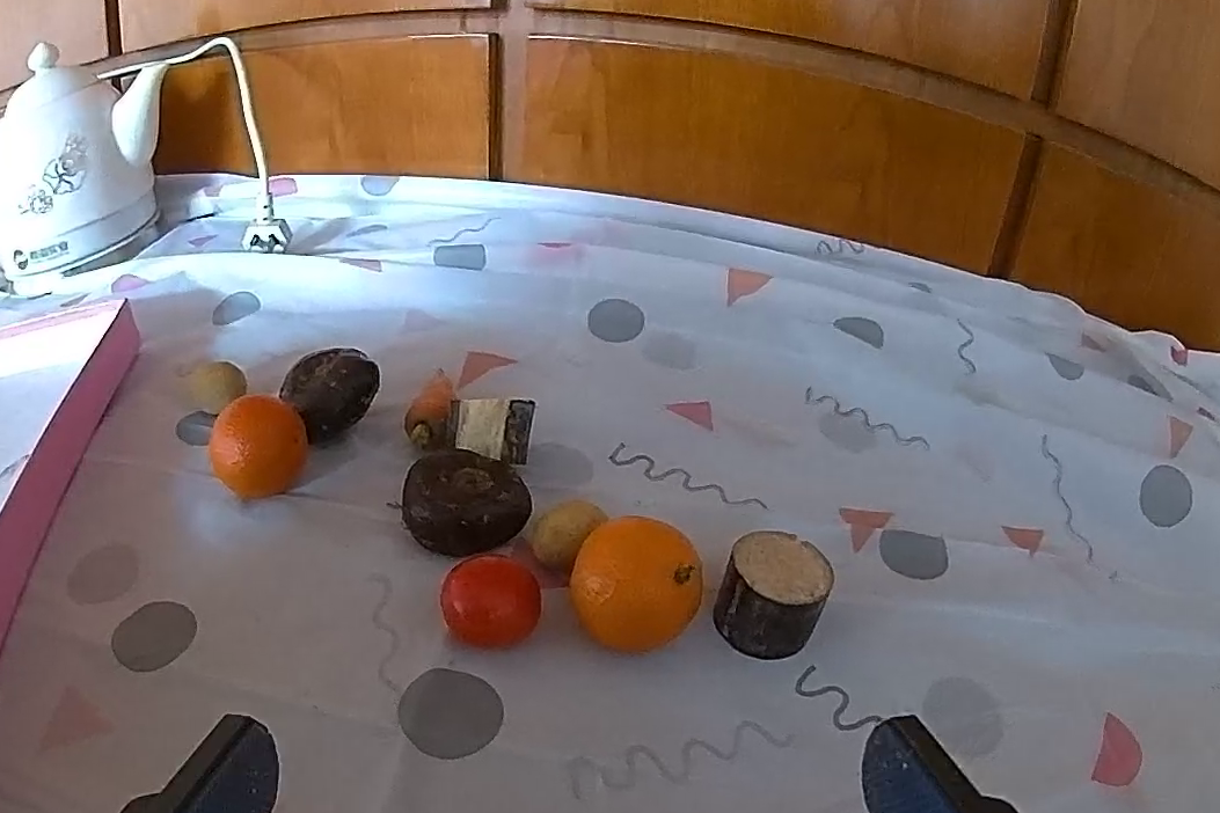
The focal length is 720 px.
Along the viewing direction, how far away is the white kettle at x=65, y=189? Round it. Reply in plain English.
The camera sees the white kettle at x=65, y=189 at a depth of 15 inches.
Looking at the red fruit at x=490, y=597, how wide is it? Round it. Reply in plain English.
Edge to edge, the red fruit at x=490, y=597 spans 1 inch.
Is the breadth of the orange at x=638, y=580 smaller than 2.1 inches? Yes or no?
Yes
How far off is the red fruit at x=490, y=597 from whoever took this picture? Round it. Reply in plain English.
The range from the camera to the red fruit at x=490, y=597 is 8 inches.
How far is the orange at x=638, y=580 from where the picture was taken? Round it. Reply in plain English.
Seen from the camera, the orange at x=638, y=580 lies at a depth of 8 inches.
